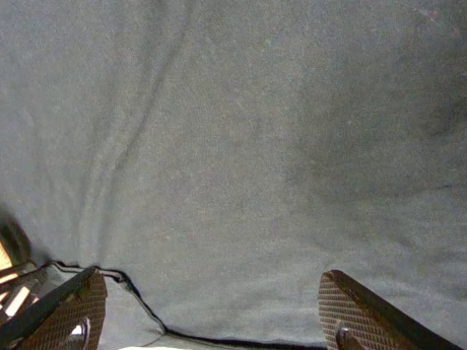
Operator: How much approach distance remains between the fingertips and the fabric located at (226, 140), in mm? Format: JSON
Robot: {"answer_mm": 147}
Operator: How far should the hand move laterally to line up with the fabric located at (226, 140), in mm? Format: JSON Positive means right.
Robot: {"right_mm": 10}
